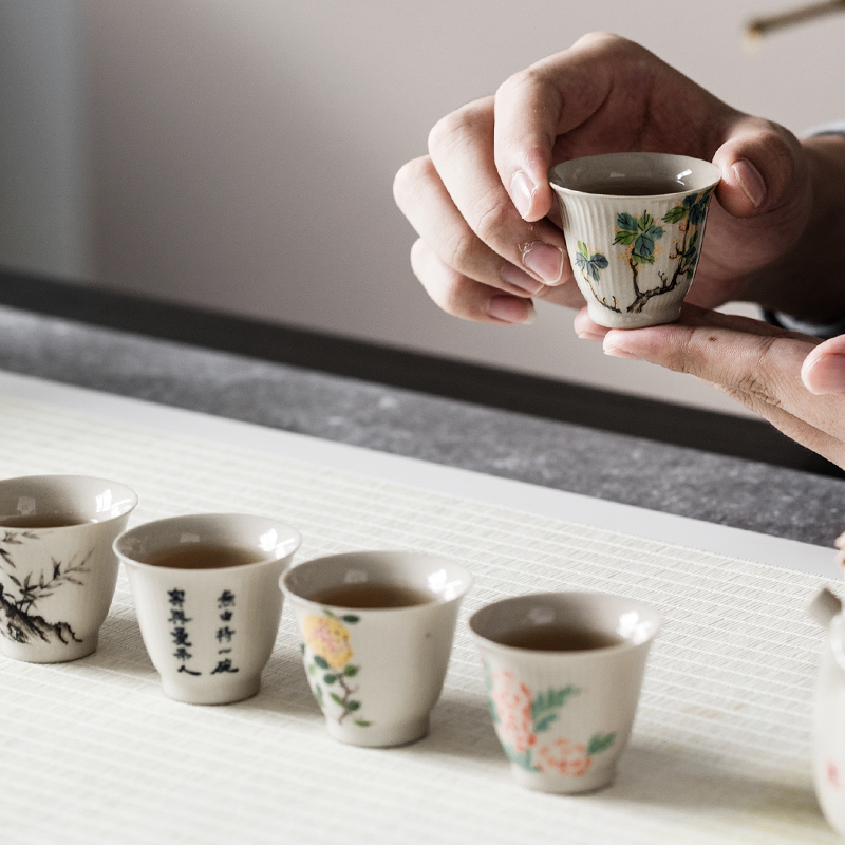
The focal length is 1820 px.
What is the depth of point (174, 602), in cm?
63.5
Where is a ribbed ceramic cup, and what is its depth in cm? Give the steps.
Location: (564, 686)
Edges: (558, 791), (570, 593)
Span in pixels = √((570 − 558)² + (791 − 593)²) = 198 px
Real span ≈ 6.4 cm
Depth = focal length × real span ÷ span in pixels = 1820 × 6.4 ÷ 198 = 58.8 cm
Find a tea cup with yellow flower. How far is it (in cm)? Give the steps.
Location: (377, 638)
Edges: (375, 746), (377, 551)
Span in pixels = √((377 − 375)² + (746 − 551)²) = 195 px
Real span ≈ 6.6 cm
Depth = focal length × real span ÷ span in pixels = 1820 × 6.6 ÷ 195 = 61.6 cm
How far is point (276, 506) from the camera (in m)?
0.85
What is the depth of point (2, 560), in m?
0.67
